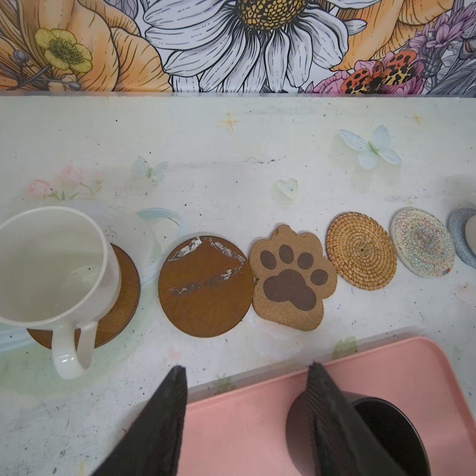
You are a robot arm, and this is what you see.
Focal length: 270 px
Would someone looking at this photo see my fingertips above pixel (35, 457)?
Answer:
yes
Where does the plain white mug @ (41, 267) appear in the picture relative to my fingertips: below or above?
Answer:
above
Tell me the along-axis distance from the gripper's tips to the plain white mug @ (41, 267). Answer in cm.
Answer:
13.9 cm
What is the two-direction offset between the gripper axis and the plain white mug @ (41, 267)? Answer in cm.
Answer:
18.1 cm to the left / 4.7 cm down
